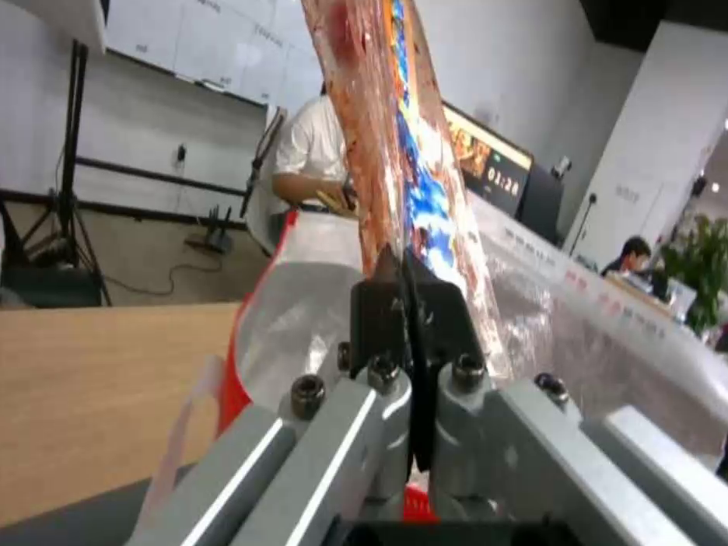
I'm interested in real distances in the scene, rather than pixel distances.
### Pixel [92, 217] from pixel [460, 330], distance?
2.96 m

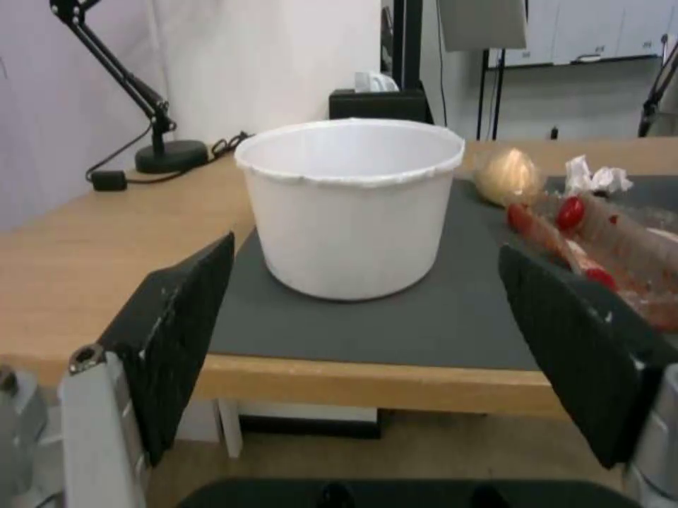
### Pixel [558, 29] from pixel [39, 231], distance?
3.16 m

